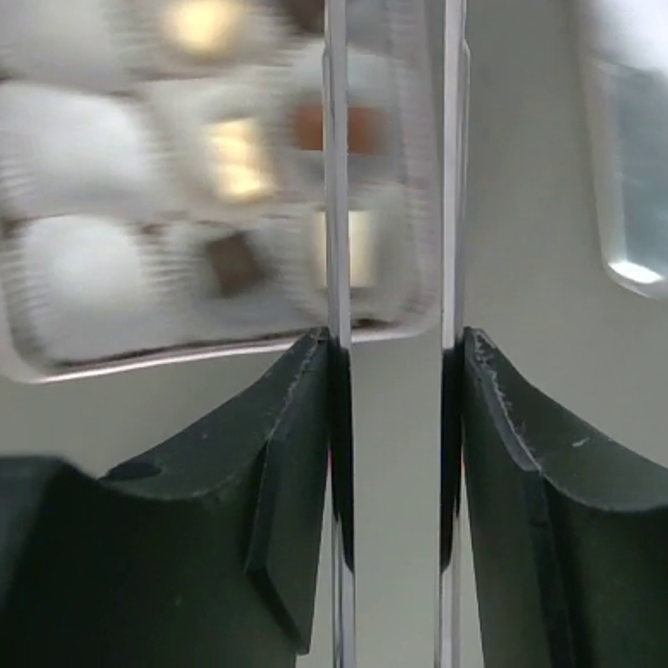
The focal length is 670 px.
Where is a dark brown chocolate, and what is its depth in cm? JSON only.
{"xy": [236, 265], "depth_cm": 31.1}
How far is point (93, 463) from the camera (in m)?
0.339
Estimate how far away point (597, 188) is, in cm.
34.2
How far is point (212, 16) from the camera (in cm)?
28.2
